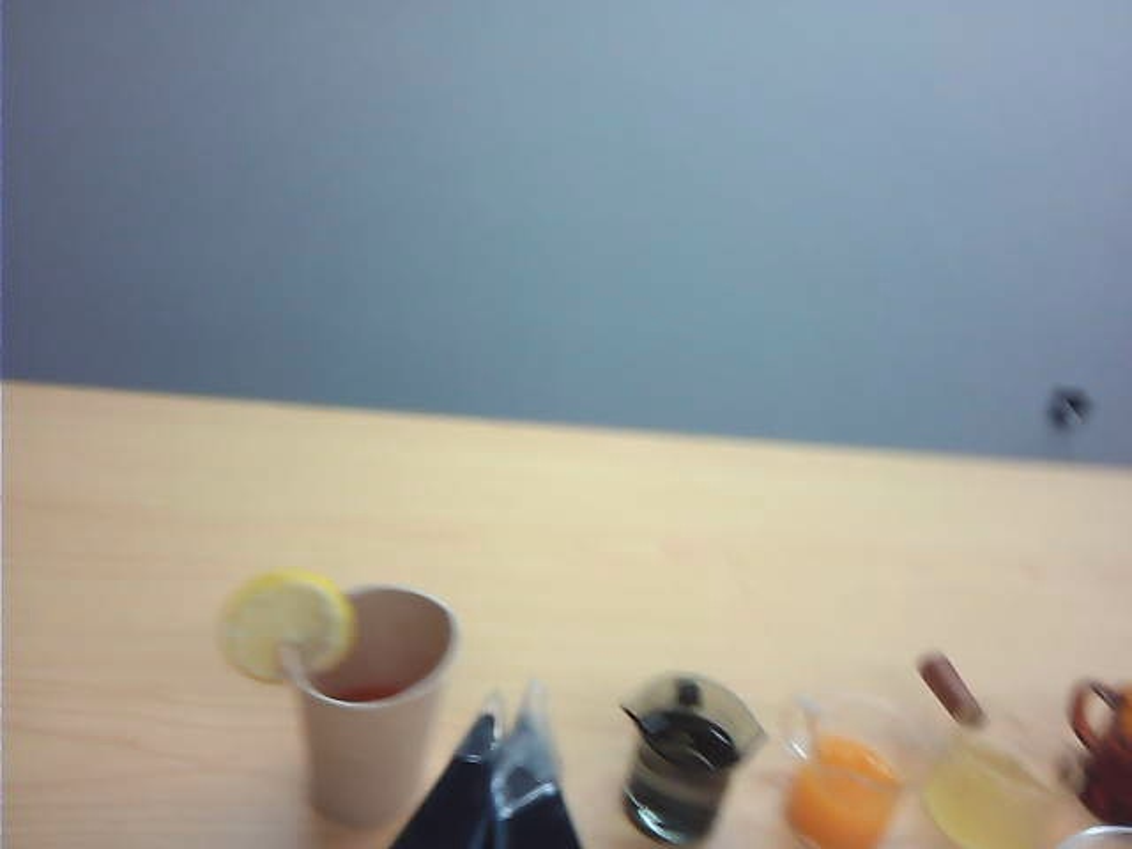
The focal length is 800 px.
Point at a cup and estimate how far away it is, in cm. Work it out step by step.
Pixel: (367, 711)
Endpoints: (295, 684), (431, 721)
Size in the image = √((431 - 295)² + (721 - 684)²) = 141 px
Physical size ≈ 6.1 cm
Distance = focal length × physical size / size in the image = 800 × 6.1 / 141 = 34.6 cm
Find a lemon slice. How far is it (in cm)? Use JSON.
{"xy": [296, 609], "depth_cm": 34.4}
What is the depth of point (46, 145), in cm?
160.5
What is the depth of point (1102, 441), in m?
2.115
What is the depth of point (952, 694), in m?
0.450
